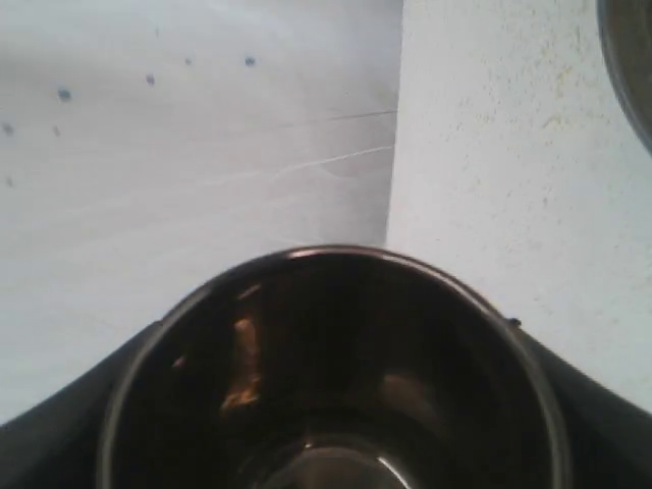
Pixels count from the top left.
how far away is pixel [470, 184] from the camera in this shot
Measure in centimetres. About 45.6 cm.
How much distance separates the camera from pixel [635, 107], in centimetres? About 22.5 cm.
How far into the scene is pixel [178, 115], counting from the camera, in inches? About 21.1 in.
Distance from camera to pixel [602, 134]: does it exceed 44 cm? No.
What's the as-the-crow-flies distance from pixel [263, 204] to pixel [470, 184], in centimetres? About 27.5 cm.
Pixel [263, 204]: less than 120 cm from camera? Yes.
